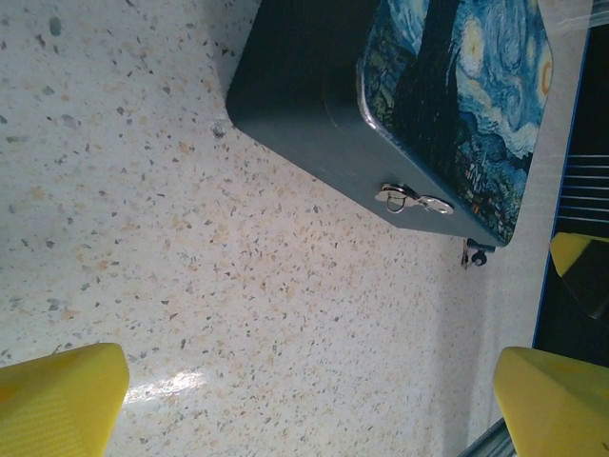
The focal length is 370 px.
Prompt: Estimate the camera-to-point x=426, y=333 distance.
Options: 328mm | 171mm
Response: 328mm

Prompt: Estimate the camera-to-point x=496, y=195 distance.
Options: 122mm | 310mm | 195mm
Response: 195mm

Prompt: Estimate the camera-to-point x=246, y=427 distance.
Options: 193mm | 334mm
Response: 193mm

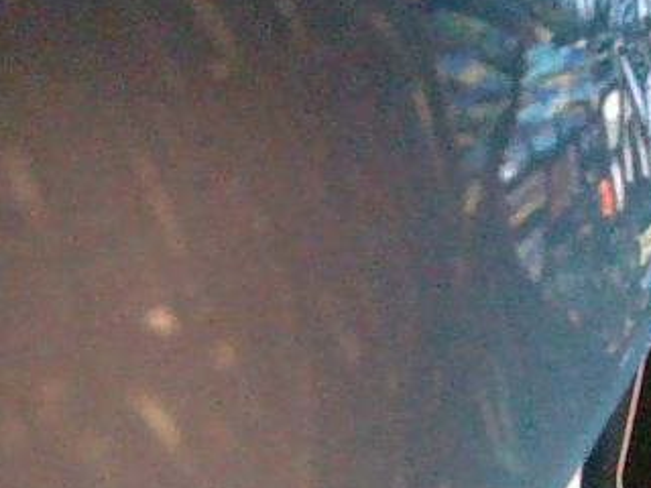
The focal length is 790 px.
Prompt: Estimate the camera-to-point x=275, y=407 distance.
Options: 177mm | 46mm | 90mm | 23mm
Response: 46mm

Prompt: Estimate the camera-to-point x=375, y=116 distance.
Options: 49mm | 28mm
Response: 49mm

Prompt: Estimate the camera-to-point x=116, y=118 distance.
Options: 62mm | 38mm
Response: 38mm

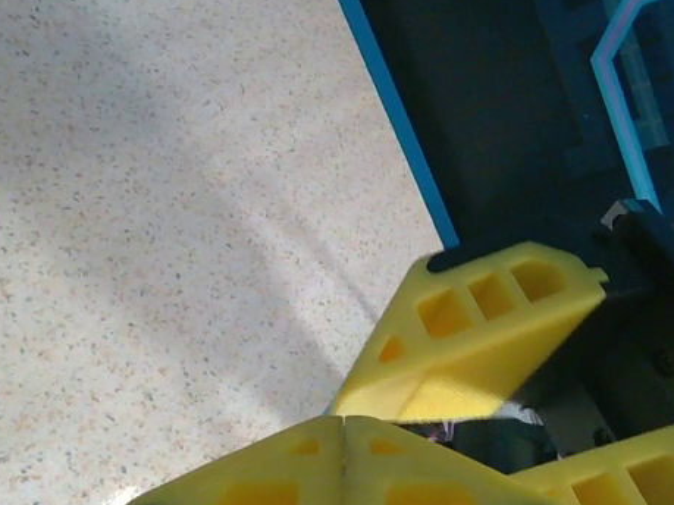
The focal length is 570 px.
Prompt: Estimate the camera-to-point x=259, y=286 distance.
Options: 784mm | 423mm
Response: 423mm

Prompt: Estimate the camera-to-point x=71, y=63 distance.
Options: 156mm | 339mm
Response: 339mm

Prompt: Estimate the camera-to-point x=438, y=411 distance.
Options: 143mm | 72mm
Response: 143mm

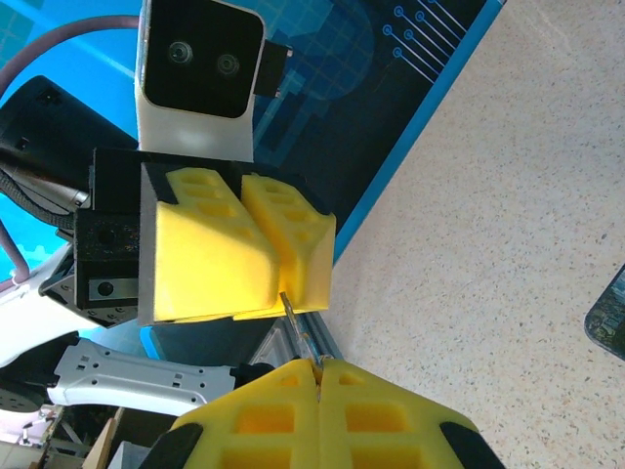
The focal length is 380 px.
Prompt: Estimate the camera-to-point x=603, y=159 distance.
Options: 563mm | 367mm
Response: 367mm

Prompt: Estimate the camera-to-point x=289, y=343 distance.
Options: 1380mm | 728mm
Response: 728mm

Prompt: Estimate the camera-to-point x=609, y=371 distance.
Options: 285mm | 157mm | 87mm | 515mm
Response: 285mm

